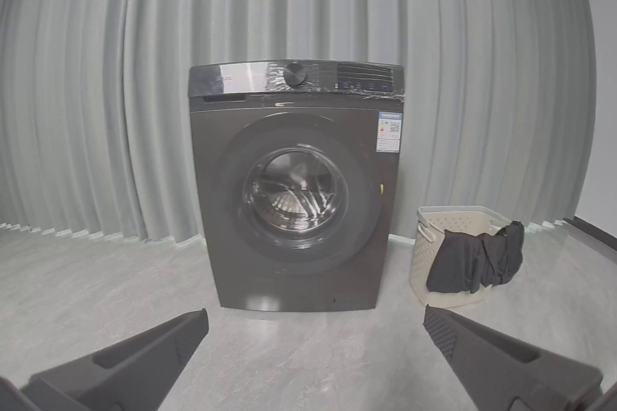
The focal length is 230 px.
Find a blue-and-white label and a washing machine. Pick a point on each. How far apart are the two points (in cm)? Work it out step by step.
Blue-and-white label: at (389, 124), depth ≈ 59.3 cm
Washing machine: at (298, 141), depth ≈ 61.1 cm
Difference in the image plane ≈ 25.1 cm
Depth difference = 61.1 - 59.3 = 1.8 cm
Distance = √(difference in the image plane² + depth difference²) = √(25.1² + 1.8²) = 25.2 cm
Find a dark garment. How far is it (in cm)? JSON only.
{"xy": [469, 261], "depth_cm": 67.7}
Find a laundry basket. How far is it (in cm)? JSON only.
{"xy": [431, 228], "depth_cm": 77.1}
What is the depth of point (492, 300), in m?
0.80
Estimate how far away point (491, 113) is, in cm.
114.7
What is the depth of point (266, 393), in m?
0.52
